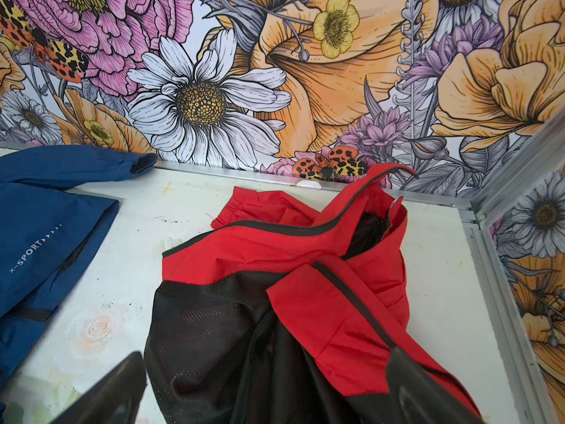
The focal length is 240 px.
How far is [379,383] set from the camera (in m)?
0.21

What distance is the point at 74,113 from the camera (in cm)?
51.3

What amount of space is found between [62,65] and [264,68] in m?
0.39

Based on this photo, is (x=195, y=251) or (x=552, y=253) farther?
(x=552, y=253)

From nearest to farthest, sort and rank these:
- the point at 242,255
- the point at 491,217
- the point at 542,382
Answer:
the point at 242,255 < the point at 542,382 < the point at 491,217

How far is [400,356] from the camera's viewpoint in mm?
86

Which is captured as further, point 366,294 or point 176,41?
point 176,41

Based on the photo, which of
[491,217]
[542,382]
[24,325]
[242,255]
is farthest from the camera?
[491,217]

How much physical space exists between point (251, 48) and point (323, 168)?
24.7 centimetres

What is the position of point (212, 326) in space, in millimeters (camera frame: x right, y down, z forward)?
(-68, 103, 224)

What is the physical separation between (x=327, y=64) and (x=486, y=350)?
0.44 metres

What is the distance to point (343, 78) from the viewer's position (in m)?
0.39

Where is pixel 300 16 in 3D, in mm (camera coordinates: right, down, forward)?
(22, -243, 339)

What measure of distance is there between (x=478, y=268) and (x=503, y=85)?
260 millimetres

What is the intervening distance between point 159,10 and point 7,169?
42.9 centimetres

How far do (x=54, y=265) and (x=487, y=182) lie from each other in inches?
30.76

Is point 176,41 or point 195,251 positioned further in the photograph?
point 176,41

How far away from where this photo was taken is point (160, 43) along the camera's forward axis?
387 mm

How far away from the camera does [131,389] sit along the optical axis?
3.02 inches

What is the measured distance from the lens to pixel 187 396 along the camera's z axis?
0.20 meters

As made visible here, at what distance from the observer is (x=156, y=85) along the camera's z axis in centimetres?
43.7

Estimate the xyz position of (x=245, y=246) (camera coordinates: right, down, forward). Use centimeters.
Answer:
(-3.6, 3.1, 22.6)

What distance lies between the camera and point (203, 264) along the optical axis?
23.1 centimetres
